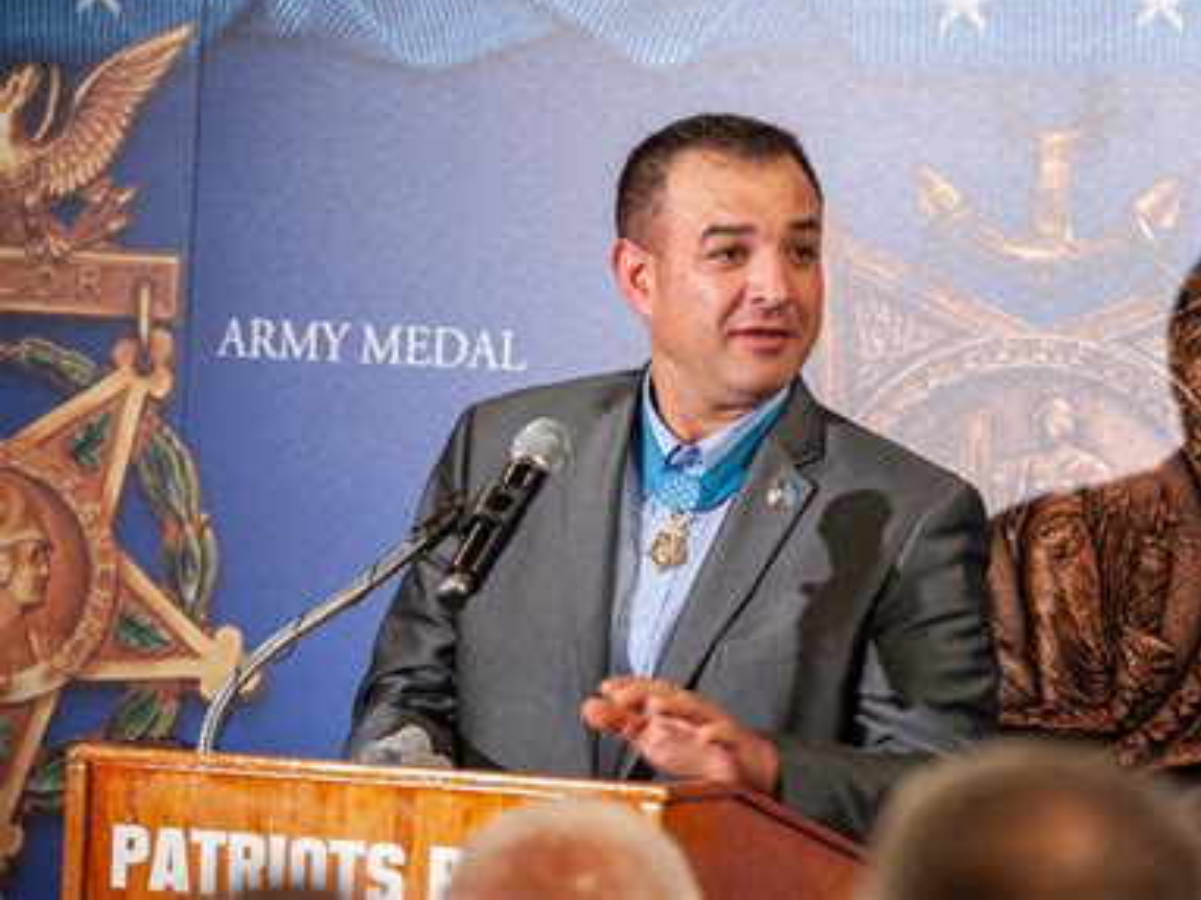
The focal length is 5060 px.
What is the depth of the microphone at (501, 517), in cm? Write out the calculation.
Opposite edges: (558, 421), (439, 597)
True span across the view ~ 25.7 cm
Span in pixels = sqrt((558 - 439)**2 + (597 - 421)**2) = 212 px
Distance = focal length * true span / span in pixels = 5060 * 25.7 / 212 = 613.4 cm
